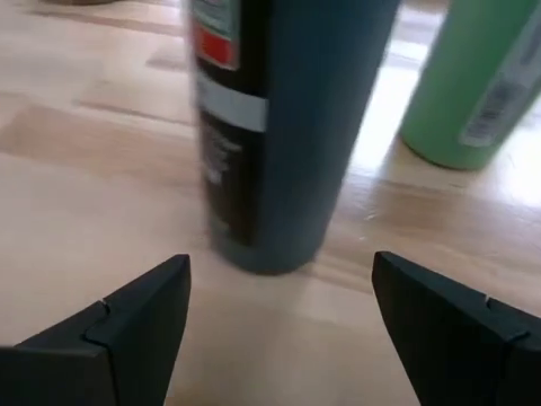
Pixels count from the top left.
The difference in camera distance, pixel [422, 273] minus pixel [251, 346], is -3.6 cm.
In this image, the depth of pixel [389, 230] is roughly 16.3 cm.
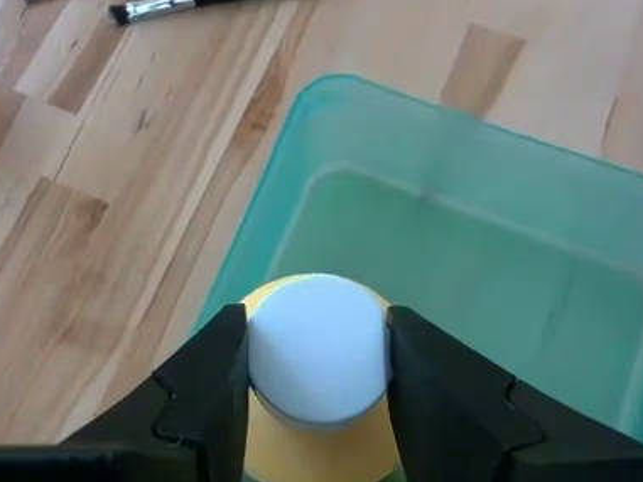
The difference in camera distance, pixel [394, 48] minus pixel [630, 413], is 5.4 cm.
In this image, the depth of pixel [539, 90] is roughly 30.1 cm.
